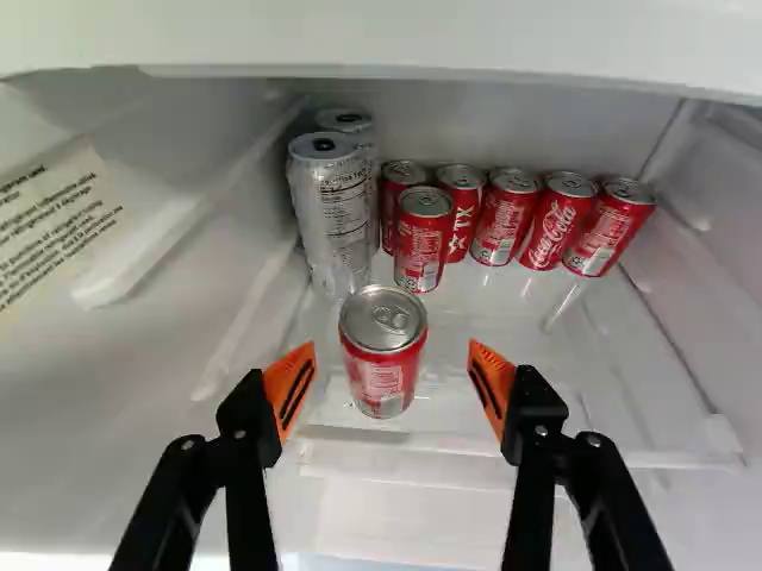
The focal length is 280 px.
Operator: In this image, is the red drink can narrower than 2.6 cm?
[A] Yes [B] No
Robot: [B] No
